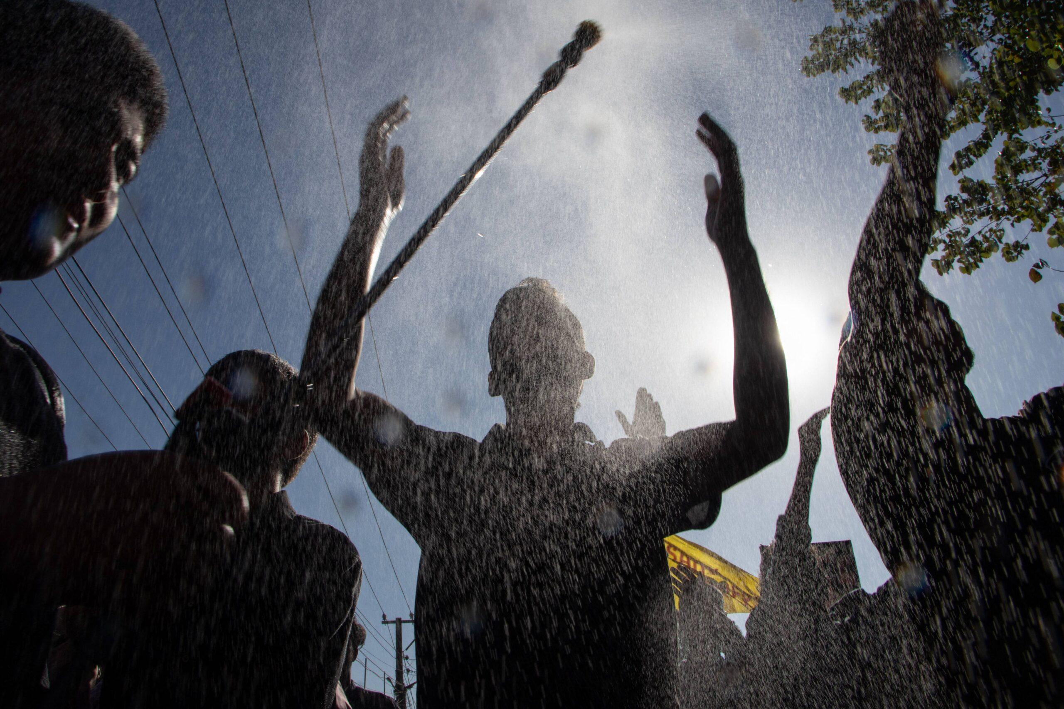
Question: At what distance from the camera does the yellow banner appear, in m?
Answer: 1.97 meters.

